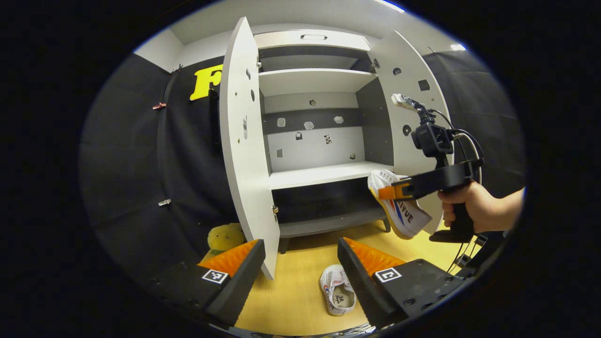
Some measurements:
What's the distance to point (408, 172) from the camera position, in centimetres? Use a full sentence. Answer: The estimated depth of point (408, 172) from the camera is 38.9 cm.
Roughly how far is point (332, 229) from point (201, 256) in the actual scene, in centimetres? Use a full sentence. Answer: The actual distance between point (332, 229) and point (201, 256) is close to 90.6 cm.
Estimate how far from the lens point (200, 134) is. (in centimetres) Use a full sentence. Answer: The distance from the camera to point (200, 134) is 70.5 cm.
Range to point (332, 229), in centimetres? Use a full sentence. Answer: From the lens, point (332, 229) is about 46.0 cm away.
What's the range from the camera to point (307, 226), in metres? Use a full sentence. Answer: The distance between the lens and point (307, 226) is 0.492 m.
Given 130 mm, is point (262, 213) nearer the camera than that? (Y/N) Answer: N
